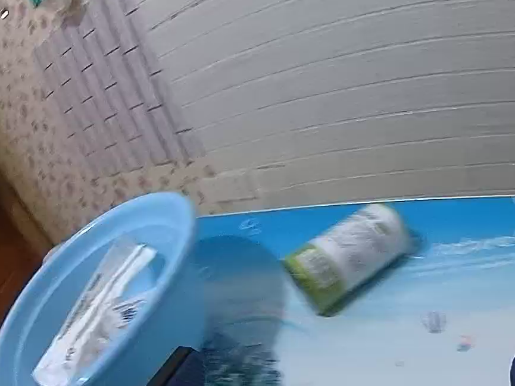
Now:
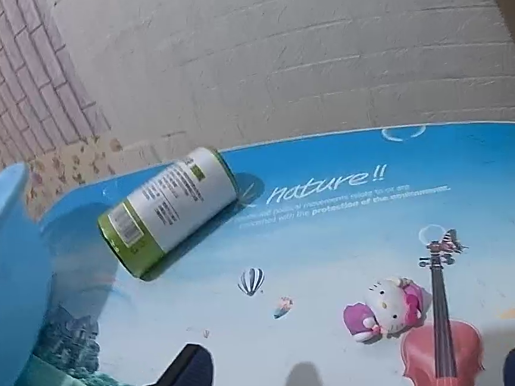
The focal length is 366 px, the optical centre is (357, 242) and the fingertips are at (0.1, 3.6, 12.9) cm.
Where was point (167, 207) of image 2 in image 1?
[358, 256]
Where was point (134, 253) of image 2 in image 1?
[326, 293]
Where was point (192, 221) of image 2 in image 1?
[372, 268]
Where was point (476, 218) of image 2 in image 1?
out of view
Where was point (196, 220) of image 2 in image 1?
[374, 268]
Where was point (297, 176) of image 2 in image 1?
[452, 234]
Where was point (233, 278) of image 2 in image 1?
[416, 318]
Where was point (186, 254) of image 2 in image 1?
[365, 296]
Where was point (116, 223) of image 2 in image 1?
[310, 266]
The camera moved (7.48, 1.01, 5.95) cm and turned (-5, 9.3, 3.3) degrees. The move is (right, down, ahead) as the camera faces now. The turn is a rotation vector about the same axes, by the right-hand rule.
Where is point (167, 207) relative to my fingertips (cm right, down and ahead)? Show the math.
In image 1: (358, 256)
Lens distortion: too large to triangulate
Estimated depth ~ 20.4 cm
Right of the camera ~ -11.8 cm
Down from the camera ~ -2.2 cm
From the fingertips = (right, down, depth) - fingertips = (-11.8, -2.2, 20.4) - (0.1, 3.6, 12.9) = (-11.9, -5.8, 7.5) cm
Between the fingers? no
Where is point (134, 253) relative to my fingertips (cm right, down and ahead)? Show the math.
In image 1: (326, 293)
Lens distortion: too large to triangulate
Estimated depth ~ 19.5 cm
Right of the camera ~ -13.7 cm
Down from the camera ~ 0.7 cm
From the fingertips = (right, down, depth) - fingertips = (-13.7, 0.7, 19.5) - (0.1, 3.6, 12.9) = (-13.8, -2.9, 6.6) cm
Between the fingers? no
